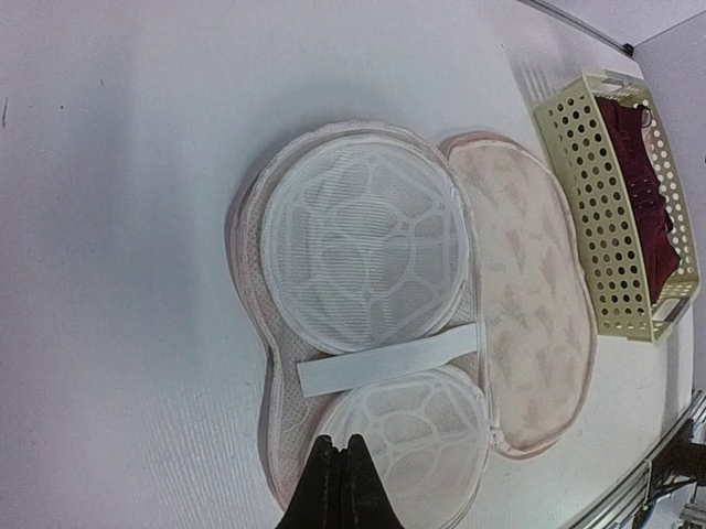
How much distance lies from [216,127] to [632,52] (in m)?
0.853

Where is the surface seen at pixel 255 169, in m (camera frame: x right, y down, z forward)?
(-0.060, -0.061, 0.248)

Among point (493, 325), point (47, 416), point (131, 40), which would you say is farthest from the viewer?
point (493, 325)

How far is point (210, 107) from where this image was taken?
0.241 metres

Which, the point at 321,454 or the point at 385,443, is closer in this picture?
the point at 321,454

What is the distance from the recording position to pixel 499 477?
0.295 m

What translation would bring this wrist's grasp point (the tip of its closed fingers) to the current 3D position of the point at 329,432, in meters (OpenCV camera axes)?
(-0.008, 0.061, 0.137)

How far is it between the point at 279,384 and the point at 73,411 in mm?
143

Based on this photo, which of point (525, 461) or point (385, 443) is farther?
point (525, 461)

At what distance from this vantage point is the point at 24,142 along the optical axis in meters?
0.190

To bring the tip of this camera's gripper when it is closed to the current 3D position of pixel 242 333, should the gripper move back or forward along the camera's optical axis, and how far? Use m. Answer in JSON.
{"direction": "forward", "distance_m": 0.141}

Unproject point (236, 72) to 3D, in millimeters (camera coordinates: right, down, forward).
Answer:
(-80, -139, 250)

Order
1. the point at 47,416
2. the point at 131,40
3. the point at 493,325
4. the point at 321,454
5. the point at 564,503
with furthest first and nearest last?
1. the point at 564,503
2. the point at 493,325
3. the point at 131,40
4. the point at 47,416
5. the point at 321,454

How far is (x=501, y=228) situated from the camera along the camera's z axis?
318 mm

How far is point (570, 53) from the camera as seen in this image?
42.0cm

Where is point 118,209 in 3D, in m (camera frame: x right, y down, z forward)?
(-0.145, -0.032, 0.213)

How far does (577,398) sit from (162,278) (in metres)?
0.411

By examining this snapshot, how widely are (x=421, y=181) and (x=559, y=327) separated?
0.220 m

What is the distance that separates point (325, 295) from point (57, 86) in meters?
0.253

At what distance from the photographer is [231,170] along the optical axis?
242mm

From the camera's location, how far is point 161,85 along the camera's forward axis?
23.0 cm

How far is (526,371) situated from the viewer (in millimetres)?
314

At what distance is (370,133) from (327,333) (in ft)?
0.448

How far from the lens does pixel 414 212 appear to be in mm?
266

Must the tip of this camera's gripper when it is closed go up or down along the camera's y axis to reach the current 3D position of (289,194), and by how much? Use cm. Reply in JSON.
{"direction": "up", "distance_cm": 9.3}

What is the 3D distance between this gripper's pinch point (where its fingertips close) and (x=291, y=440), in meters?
0.151
